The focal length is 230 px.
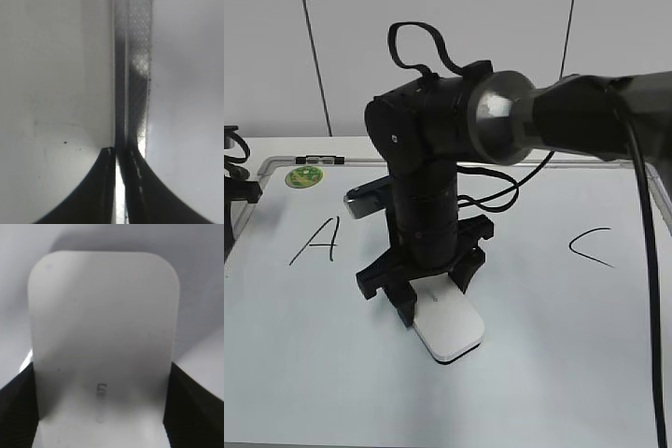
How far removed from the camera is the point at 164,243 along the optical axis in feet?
0.40

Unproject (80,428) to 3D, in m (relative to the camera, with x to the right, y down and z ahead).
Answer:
(-0.015, 0.045, 0.114)

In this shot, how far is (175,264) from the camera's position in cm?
12.7

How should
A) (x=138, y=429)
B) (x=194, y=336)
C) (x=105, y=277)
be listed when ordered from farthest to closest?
(x=194, y=336) → (x=138, y=429) → (x=105, y=277)

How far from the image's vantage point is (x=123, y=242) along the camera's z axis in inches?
4.83

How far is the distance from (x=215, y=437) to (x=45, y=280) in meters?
0.08

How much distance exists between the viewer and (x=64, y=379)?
0.10m

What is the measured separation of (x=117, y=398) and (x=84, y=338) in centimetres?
3.3

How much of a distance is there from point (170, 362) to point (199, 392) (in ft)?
0.07

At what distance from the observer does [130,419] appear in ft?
0.37

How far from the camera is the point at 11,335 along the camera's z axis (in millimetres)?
145

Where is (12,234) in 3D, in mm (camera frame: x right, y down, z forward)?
(-53, -54, 120)

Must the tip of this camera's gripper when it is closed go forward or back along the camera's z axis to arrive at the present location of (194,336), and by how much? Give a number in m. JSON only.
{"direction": "forward", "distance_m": 0.024}

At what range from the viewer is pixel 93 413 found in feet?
0.37

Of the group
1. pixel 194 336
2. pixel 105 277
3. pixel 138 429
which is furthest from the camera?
pixel 194 336

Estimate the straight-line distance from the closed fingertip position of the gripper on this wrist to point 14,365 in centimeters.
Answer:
6.9

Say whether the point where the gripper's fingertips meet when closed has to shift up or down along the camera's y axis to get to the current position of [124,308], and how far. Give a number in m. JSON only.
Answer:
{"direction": "up", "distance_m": 0.033}

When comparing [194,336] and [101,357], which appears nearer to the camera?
[101,357]

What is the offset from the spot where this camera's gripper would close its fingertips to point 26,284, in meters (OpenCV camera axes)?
(-0.044, -0.051, 0.009)

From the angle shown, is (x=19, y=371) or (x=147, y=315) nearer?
(x=147, y=315)

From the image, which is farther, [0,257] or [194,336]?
[194,336]

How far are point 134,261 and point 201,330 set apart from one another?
7.3 cm

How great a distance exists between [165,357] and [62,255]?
0.205 ft

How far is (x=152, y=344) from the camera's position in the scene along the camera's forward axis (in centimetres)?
10.3

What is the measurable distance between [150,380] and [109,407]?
24 mm

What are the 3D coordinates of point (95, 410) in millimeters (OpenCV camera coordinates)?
(-8, 36, 111)

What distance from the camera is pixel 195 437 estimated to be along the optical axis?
0.08m
